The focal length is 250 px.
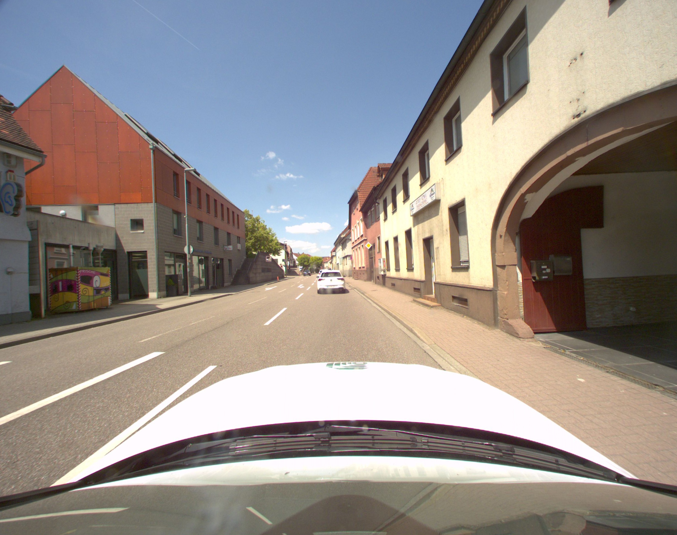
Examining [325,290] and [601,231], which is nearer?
[601,231]

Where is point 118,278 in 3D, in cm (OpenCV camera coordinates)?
(-1398, 78, 1577)

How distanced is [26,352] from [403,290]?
12054 mm

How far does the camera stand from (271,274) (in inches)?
1618

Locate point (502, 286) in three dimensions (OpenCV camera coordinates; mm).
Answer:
(3297, 418, 5230)

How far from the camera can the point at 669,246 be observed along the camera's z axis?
5.39 meters

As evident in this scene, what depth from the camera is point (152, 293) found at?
15.9m

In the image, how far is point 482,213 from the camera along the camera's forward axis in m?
5.65

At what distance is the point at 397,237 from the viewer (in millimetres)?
12792

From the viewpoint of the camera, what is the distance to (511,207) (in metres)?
4.87

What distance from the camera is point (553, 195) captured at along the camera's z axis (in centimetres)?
536

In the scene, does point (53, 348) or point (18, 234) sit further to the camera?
point (18, 234)

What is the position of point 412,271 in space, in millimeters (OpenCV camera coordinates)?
(2947, 226, 10792)

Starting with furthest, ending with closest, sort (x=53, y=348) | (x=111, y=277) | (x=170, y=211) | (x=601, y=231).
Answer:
(x=170, y=211), (x=111, y=277), (x=53, y=348), (x=601, y=231)

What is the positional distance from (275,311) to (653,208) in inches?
405

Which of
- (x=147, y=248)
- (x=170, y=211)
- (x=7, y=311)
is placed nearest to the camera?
(x=7, y=311)

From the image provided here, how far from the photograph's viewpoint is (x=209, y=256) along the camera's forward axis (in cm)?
2326

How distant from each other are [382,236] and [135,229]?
15.8 meters

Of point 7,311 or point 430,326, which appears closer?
point 430,326

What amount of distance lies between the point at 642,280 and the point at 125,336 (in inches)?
479

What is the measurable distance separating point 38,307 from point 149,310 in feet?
10.8

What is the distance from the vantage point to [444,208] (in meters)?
7.48

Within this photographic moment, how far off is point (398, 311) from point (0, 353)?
9890 millimetres
